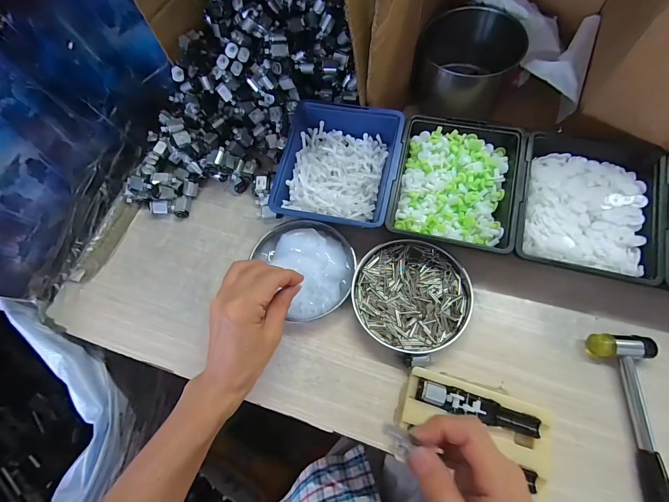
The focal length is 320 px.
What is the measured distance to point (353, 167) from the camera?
1.411 ft

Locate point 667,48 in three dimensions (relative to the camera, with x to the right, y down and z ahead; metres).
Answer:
(0.331, -0.202, 0.318)

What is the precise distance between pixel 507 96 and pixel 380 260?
14.07 inches

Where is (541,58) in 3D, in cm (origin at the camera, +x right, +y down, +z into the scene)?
(29.7, -27.7, 45.8)

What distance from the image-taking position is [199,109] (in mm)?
460

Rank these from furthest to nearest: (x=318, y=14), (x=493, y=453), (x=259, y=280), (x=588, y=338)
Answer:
(x=318, y=14) > (x=588, y=338) > (x=259, y=280) > (x=493, y=453)

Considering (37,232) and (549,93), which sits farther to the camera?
(549,93)

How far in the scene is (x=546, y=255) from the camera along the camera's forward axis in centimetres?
35.9

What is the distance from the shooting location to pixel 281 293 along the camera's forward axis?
33.3 centimetres

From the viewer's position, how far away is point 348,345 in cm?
37.4

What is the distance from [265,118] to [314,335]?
324 mm

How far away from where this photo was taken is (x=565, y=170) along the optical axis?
1.269 ft

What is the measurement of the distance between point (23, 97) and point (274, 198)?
26.8cm

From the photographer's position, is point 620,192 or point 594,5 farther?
point 594,5

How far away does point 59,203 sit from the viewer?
39.7 centimetres

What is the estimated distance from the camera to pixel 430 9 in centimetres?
50.9

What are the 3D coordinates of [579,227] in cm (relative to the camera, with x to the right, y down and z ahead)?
(28.6, -2.7, 37.3)

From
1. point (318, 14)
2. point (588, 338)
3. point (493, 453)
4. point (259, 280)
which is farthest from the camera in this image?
point (318, 14)

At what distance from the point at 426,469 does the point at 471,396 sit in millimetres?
126

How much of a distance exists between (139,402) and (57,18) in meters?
0.492

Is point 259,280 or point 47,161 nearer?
point 259,280

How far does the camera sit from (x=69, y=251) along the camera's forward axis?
42.1 cm

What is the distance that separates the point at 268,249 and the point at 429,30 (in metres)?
0.380
